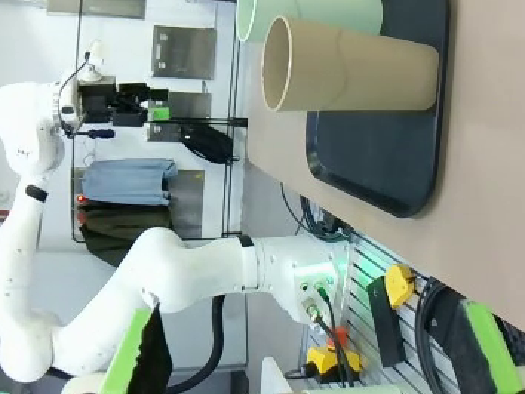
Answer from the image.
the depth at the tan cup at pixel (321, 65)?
The depth is 0.440m.
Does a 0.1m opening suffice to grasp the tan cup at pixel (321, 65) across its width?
yes
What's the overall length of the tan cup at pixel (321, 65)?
0.167m or so.
